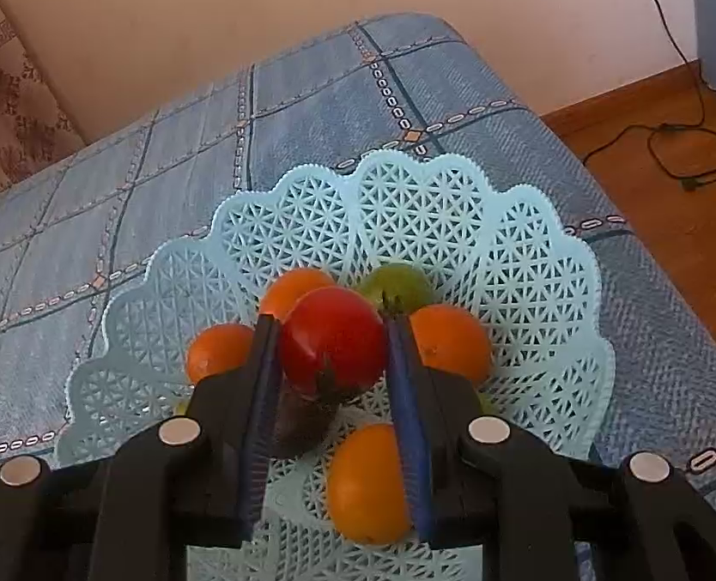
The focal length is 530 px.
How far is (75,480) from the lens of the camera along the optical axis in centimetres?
7.3

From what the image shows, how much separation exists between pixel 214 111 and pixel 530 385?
41.8 cm

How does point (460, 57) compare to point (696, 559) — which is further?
point (460, 57)

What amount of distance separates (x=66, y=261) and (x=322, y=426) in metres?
0.31

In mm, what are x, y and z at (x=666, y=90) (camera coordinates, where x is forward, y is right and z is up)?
(1282, 923, 544)

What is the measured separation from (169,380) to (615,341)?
0.20 meters

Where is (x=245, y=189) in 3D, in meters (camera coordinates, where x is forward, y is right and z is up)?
(0.353, -0.078, 0.069)

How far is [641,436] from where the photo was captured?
170mm

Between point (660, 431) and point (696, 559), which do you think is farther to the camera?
point (660, 431)

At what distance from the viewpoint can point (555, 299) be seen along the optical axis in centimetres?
18.1

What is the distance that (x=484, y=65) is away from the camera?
1.211 feet

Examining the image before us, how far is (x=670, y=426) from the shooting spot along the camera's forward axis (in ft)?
0.55

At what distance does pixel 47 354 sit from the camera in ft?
1.08

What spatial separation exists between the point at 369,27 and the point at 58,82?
0.98 metres

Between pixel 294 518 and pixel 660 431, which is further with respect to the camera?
pixel 294 518

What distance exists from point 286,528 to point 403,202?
0.500 feet

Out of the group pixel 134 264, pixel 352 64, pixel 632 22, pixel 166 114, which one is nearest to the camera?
pixel 134 264

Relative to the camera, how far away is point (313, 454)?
21.1 centimetres

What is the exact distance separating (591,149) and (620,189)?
0.17 meters

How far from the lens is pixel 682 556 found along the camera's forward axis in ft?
0.18

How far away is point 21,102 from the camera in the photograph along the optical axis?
1014 millimetres

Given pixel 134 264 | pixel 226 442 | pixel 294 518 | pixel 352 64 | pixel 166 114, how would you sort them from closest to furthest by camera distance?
pixel 226 442, pixel 294 518, pixel 134 264, pixel 352 64, pixel 166 114

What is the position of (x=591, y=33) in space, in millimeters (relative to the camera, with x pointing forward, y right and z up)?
(1155, 620, 637)
